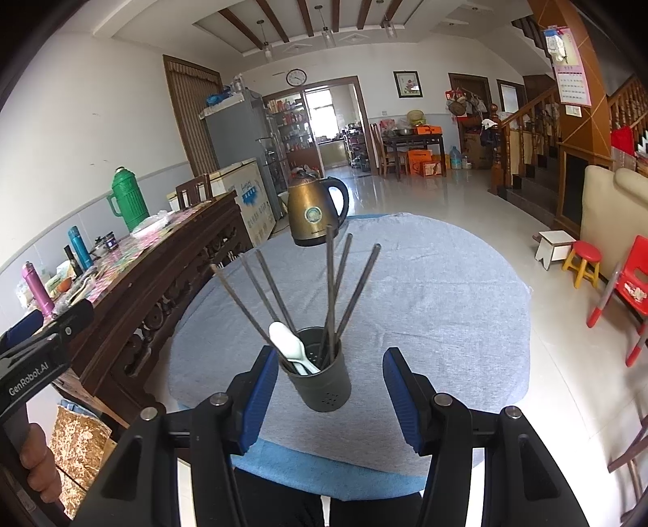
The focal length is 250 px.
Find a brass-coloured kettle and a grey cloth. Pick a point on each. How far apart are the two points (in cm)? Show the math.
Brass-coloured kettle: pixel (311, 209), depth ≈ 73.1 cm
Grey cloth: pixel (442, 297), depth ≈ 46.2 cm
Difference in the image plane ≈ 37.7 cm
Depth difference = 73.1 − 46.2 = 26.9 cm
Total distance = √(difference in the image plane² + depth difference²) = √(37.7² + 26.9²) = 46.3 cm
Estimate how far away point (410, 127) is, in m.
3.529
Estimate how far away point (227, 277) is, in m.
0.740
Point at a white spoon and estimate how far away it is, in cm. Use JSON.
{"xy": [288, 344], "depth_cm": 29.8}
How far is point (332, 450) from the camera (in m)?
0.269
